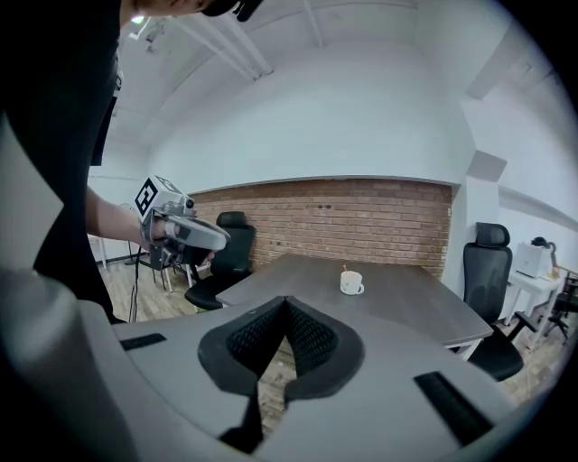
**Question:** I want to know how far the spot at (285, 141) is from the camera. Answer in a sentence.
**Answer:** The estimated depth of the spot at (285, 141) from the camera is 106 cm.

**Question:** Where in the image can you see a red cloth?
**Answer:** This image doesn't seem to have a red cloth in it.

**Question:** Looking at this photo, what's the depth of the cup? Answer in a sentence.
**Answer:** By my estimate, the cup is 59 cm from the camera.

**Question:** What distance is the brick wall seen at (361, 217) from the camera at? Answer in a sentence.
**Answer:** The brick wall seen at (361, 217) has a depth from the camera of 103 cm.

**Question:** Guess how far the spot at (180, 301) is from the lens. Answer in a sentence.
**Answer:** Relative to the camera, the spot at (180, 301) sits at a depth of 144 cm.

